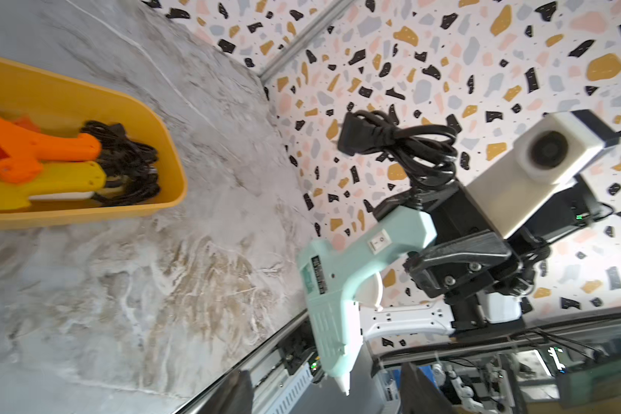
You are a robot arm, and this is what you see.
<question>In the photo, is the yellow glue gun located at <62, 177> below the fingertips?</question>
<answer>no</answer>
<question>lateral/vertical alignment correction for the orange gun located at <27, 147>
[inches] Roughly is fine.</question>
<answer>11 in left, then 2 in up</answer>
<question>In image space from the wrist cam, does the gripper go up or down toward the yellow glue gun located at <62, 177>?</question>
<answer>up</answer>
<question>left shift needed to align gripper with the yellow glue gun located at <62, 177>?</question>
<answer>yes</answer>
